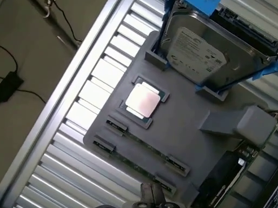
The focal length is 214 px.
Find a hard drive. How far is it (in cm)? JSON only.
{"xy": [201, 49], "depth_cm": 22.0}
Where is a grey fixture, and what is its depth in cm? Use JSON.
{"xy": [188, 135], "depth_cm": 32.7}
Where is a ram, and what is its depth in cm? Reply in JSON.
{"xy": [135, 165], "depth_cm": 32.9}
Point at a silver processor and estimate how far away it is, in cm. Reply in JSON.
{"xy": [143, 101], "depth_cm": 31.2}
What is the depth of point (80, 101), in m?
0.34
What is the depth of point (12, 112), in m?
1.19
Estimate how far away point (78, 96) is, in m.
0.34
